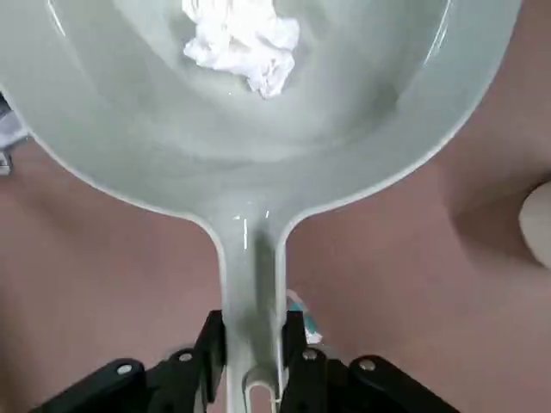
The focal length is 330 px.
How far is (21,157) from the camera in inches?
23.69

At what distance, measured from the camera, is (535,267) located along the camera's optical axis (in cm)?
43.9

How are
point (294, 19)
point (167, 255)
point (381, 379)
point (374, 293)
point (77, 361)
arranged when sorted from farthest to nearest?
1. point (77, 361)
2. point (167, 255)
3. point (374, 293)
4. point (294, 19)
5. point (381, 379)

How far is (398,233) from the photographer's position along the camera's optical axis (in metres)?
0.47

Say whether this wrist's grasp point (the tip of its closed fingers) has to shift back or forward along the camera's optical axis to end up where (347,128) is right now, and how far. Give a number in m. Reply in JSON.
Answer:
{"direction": "forward", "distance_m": 0.025}

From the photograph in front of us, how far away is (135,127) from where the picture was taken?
180 mm

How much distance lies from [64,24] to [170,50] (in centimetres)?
5.3

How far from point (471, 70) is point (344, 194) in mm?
74

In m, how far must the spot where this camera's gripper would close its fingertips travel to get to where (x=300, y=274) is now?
0.36

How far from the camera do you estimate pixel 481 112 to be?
44.1cm

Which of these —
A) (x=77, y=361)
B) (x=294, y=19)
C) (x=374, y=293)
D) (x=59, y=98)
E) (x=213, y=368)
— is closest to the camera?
(x=213, y=368)

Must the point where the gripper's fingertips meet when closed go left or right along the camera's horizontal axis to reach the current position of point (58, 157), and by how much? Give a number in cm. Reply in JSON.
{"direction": "left", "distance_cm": 8.4}

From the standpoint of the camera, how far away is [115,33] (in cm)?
17.6

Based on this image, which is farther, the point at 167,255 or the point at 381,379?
the point at 167,255

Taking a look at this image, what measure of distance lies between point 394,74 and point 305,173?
6.9 centimetres

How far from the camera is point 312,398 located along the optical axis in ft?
0.26

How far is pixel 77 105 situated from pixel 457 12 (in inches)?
7.40

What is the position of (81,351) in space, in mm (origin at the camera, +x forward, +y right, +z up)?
(598, -354, -260)

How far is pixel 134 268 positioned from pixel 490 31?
0.57m

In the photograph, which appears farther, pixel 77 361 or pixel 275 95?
pixel 77 361

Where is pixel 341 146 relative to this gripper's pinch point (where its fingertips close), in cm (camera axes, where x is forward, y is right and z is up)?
(2.3, 4.3, 8.8)

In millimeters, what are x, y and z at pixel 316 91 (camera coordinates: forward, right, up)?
(182, 22, 64)

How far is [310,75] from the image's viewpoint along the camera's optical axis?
0.595 ft

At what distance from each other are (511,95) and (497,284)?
25.3 centimetres

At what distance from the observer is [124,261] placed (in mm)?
569

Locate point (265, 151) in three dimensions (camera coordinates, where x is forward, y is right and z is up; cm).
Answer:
(18.7, -0.6, 3.2)

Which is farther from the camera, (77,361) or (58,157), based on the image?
(77,361)
